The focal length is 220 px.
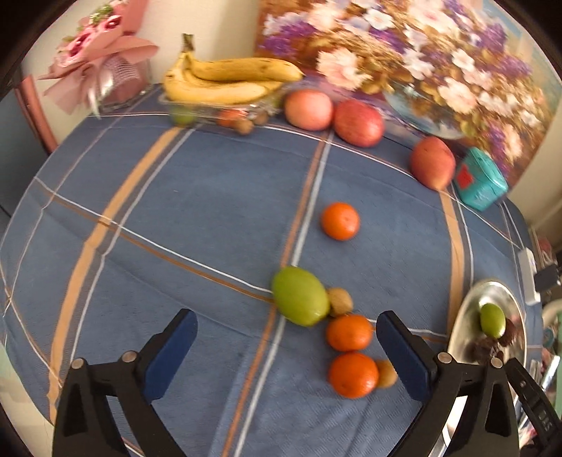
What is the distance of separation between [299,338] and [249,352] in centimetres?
4.2

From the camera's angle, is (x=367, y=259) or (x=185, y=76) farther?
(x=185, y=76)

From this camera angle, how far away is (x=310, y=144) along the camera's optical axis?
26.3 cm

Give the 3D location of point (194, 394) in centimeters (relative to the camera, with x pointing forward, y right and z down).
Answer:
(13.3, -7.3, 12.0)

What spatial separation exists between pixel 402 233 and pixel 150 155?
0.336 m

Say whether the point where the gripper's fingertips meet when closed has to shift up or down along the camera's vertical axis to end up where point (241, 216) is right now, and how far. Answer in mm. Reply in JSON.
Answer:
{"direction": "up", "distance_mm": 65}

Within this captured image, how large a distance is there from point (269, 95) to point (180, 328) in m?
0.283

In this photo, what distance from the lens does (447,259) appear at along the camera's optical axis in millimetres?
205

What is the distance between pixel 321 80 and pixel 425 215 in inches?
10.08

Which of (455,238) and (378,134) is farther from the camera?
(378,134)

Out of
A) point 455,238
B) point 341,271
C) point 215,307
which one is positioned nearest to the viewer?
point 215,307

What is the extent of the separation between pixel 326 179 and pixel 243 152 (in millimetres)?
107

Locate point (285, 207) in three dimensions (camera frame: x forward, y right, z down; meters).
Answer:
(0.217, 0.001, -0.040)

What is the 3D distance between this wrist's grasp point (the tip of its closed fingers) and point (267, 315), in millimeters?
47

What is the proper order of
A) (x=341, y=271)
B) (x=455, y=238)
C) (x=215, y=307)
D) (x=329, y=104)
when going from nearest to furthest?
(x=215, y=307) → (x=341, y=271) → (x=455, y=238) → (x=329, y=104)

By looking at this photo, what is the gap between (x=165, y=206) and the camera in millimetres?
204

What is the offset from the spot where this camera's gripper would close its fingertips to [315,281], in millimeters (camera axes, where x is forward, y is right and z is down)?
(27, 24, -9)

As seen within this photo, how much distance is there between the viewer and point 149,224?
0.634ft

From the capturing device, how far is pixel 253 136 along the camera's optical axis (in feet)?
0.860

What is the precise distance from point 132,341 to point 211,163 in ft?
0.692

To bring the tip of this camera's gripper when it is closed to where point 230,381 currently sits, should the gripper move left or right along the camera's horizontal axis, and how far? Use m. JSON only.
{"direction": "left", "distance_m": 0.042}

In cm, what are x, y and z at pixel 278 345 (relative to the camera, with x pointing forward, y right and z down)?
(16.0, -0.5, 7.9)

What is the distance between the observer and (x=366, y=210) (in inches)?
8.81

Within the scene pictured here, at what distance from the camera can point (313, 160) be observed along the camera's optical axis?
24.9 cm

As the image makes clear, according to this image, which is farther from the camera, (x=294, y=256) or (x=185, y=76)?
(x=185, y=76)

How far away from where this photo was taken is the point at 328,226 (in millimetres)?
195

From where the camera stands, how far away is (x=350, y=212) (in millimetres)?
190
